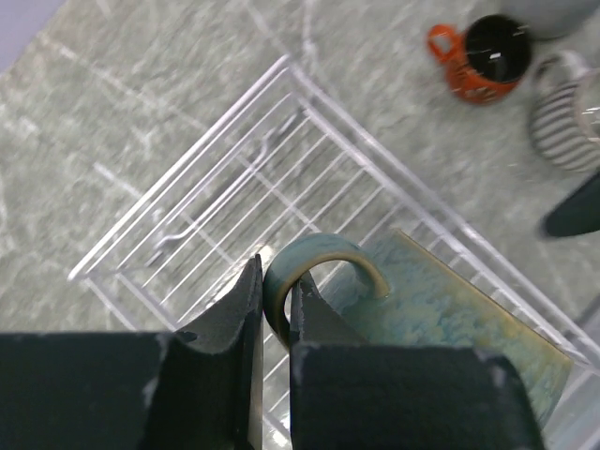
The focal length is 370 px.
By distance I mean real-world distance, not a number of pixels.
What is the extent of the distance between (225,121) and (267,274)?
0.33 metres

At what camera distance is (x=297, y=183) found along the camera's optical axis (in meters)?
0.43

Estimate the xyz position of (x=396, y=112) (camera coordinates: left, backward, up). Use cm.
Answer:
(-11.3, -42.4, 13.2)

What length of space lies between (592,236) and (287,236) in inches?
13.54

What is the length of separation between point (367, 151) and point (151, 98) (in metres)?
0.27

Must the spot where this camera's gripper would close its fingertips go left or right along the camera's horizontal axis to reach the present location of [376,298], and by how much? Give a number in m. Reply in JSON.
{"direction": "right", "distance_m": 0.036}

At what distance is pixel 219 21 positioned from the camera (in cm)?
43.8

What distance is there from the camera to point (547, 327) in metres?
0.41

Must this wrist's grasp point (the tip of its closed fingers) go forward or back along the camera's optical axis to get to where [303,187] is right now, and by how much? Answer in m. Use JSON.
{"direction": "forward", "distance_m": 0.276}

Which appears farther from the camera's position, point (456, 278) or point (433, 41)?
point (433, 41)

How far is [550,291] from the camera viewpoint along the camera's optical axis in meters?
0.41

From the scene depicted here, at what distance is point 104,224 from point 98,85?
0.556 feet

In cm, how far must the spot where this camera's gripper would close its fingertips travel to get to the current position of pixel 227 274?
28.8

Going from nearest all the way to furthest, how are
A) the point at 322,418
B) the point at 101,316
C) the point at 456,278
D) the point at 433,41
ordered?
the point at 322,418
the point at 456,278
the point at 433,41
the point at 101,316

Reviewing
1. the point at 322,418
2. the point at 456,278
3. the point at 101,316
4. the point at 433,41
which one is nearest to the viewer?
the point at 322,418

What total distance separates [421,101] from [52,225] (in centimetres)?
46.1

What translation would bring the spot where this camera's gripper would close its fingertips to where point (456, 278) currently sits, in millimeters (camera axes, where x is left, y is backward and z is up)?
(-64, 14, -1)

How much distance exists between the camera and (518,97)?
418 mm

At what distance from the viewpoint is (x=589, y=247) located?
0.41 metres

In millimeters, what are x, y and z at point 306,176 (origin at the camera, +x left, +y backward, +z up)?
(-9, -426, 59)

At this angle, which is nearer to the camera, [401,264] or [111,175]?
[401,264]

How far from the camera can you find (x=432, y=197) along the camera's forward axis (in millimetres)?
418

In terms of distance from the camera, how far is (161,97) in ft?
1.44

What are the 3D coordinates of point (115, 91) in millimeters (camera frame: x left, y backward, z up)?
(222, -440, 165)

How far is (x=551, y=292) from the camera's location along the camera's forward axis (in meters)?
0.41

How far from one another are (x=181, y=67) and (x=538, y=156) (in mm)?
429

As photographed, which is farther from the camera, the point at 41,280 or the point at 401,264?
the point at 41,280
